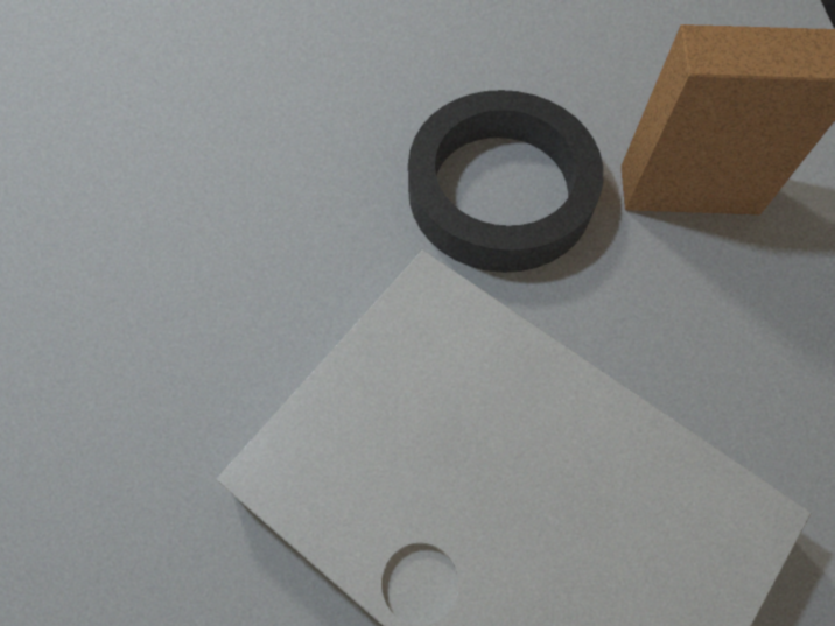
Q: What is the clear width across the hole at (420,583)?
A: 31 millimetres
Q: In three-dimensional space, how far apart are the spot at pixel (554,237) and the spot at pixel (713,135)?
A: 88 millimetres
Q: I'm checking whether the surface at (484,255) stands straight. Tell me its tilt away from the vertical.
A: 0°
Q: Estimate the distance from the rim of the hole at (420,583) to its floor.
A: 5 millimetres
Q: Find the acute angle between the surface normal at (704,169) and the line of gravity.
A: 90°
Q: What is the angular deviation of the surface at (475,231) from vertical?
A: 90°
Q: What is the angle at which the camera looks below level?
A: 65°
